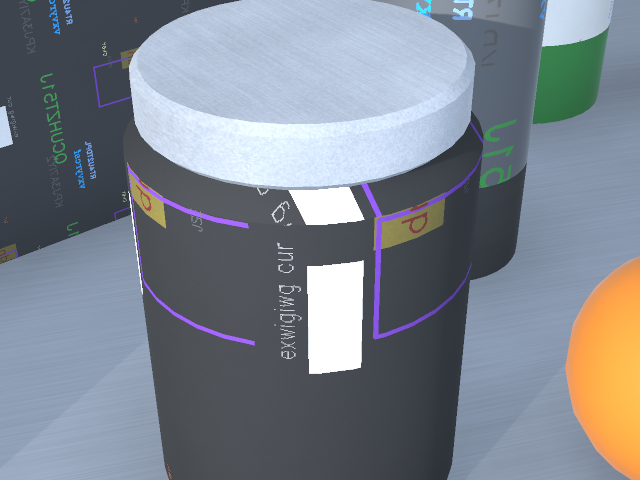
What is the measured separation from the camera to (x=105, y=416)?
0.305 metres

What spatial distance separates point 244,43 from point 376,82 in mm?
37

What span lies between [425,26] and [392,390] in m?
0.087

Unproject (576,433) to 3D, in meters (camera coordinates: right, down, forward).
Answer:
(0.079, 0.059, 0.298)

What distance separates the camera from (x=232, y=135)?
0.630 feet

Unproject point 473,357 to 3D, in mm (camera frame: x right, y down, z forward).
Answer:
(52, 40, 328)

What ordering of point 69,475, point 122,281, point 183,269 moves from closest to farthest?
point 183,269, point 69,475, point 122,281

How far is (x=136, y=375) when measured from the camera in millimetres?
321

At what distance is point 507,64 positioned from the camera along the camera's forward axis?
320 millimetres

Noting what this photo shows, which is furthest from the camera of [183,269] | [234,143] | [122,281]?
[122,281]

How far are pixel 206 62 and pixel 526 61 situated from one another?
0.145 metres

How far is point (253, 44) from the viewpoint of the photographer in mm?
225

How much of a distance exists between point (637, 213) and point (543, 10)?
0.391 feet

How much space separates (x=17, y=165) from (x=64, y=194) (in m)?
0.024

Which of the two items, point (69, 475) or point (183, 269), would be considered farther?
point (69, 475)

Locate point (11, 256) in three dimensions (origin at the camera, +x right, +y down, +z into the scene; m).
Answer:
(-0.119, 0.006, 0.376)

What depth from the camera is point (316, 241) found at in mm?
199

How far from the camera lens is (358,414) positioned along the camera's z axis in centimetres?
22.8

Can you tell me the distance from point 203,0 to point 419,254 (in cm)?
20.7

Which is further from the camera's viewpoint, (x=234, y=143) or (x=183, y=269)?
(x=183, y=269)

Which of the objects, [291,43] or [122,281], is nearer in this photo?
[291,43]

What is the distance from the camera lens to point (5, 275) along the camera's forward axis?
36.9 centimetres

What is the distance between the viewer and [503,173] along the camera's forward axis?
344mm
